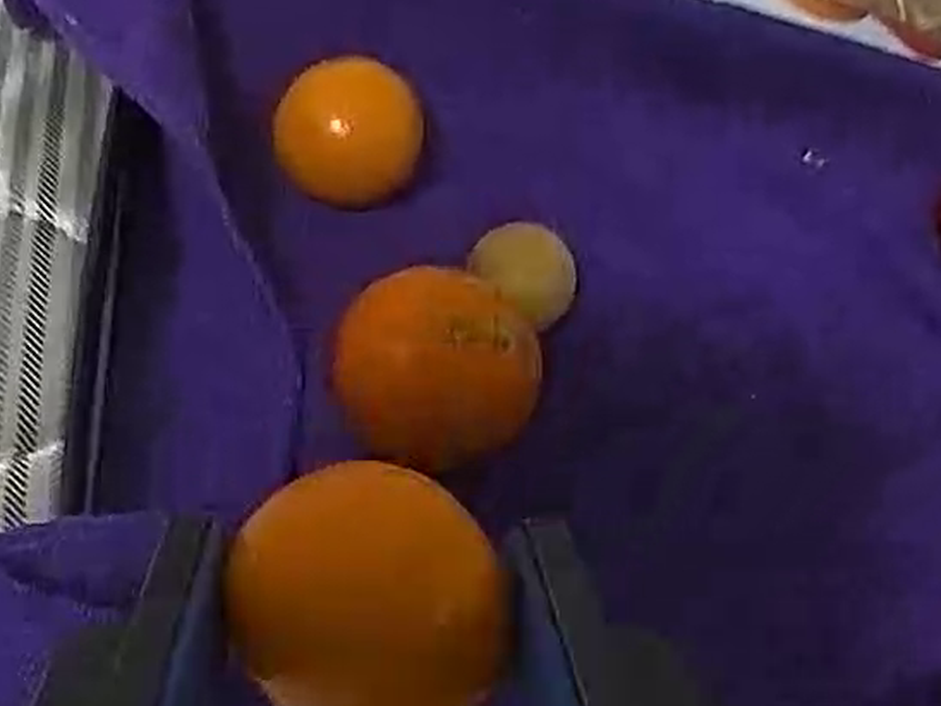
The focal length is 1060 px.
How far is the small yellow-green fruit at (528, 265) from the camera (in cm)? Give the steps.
True span ≈ 2.4 cm
Edges: (489, 231), (572, 305)
Span in the image = √((572 - 489)² + (305 - 231)²) = 111 px
Depth = focal length · true span / span in the image = 1060 · 2.4 / 111 = 22.9 cm
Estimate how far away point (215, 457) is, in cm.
19.6
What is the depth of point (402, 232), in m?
0.246
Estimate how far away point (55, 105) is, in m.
0.250
